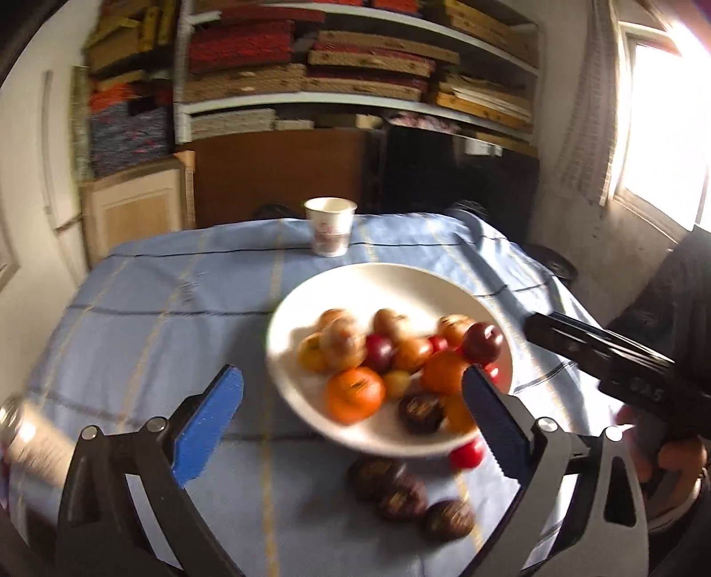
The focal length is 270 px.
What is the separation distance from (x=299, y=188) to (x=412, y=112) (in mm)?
680

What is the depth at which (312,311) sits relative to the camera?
311 millimetres

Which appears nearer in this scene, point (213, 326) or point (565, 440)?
point (565, 440)

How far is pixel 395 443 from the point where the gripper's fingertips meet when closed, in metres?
0.113

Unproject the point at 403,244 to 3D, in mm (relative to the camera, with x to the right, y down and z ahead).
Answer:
(97, -90, 501)

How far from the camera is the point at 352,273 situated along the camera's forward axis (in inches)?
13.88

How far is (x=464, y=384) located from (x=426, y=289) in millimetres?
256

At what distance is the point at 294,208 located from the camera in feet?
3.944

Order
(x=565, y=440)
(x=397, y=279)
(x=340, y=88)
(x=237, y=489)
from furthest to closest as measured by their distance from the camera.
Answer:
(x=340, y=88) > (x=397, y=279) > (x=237, y=489) > (x=565, y=440)

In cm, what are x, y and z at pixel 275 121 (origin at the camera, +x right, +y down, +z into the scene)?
(-33.8, -76.6, 101.7)

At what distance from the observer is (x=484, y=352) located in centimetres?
21.7

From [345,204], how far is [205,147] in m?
0.966

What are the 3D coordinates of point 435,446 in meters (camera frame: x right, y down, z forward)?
(0.062, 0.113, 0.172)

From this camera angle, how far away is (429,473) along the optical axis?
0.601 feet

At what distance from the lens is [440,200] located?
121.4 centimetres

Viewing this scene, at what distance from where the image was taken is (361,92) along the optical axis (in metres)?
0.968

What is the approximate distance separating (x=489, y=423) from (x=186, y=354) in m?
0.293

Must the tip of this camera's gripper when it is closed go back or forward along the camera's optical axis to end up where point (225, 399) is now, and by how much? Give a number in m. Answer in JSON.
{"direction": "back", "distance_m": 0.037}

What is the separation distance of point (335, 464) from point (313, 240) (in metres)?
0.339

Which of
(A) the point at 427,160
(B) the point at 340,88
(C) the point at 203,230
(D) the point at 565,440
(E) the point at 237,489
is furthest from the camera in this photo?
(A) the point at 427,160

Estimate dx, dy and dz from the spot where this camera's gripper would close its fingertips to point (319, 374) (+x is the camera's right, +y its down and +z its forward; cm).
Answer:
(-3.0, 4.3, 11.9)

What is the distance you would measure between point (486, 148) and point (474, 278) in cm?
106.6

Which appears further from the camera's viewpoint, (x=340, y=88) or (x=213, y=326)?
(x=340, y=88)

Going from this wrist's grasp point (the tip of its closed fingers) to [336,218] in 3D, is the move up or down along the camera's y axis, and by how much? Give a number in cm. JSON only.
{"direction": "up", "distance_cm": 14.6}

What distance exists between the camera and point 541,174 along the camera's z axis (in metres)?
1.231

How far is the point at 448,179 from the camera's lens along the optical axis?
3.814 feet
